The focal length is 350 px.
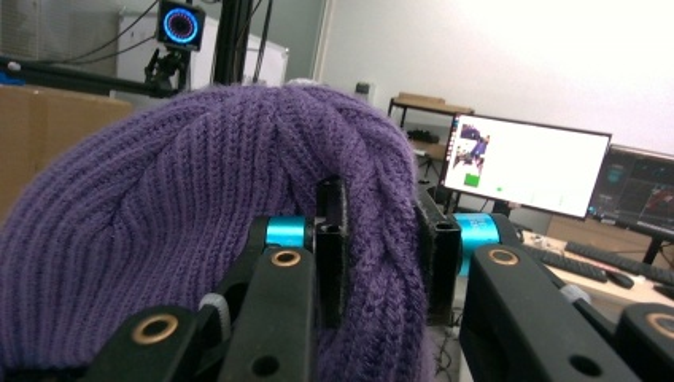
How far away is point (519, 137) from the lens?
1497 mm

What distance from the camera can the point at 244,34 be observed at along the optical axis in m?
1.25

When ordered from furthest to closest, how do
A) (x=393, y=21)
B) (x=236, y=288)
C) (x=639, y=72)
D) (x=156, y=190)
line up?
(x=393, y=21) → (x=639, y=72) → (x=156, y=190) → (x=236, y=288)

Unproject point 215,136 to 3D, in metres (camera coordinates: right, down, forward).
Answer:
(-0.044, -0.020, 0.125)

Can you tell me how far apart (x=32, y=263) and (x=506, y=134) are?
1659mm

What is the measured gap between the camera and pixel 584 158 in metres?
1.41

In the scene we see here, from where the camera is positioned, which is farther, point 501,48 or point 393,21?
point 393,21

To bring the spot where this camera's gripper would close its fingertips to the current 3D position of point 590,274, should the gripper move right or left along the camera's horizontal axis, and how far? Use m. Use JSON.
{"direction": "right", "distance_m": 0.899}

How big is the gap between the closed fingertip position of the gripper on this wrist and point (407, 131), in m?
3.33

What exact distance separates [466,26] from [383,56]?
0.76 metres

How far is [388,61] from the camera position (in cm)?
325.7

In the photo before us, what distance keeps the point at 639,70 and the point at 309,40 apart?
2.68 meters

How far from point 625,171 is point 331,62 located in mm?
2746

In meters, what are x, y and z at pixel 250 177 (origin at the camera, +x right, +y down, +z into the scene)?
(-0.027, -0.004, 0.107)

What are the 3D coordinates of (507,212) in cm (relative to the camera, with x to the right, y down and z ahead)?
(81.4, 10.6, 164.1)

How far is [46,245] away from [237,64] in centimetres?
128.6

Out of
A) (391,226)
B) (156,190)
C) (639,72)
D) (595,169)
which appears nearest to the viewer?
(391,226)

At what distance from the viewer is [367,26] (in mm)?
3311

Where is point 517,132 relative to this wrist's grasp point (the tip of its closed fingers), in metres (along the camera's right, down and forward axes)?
(0.777, -0.256, 1.386)

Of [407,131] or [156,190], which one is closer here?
[156,190]

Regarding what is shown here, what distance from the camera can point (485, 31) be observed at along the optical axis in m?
2.85

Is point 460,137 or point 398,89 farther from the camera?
point 398,89

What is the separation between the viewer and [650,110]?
2.40m

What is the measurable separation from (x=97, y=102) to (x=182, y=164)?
185.3cm

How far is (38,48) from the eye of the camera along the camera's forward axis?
205.6 cm

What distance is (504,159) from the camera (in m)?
1.53

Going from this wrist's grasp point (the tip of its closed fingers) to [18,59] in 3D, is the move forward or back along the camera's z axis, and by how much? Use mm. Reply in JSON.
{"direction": "forward", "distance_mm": 737}
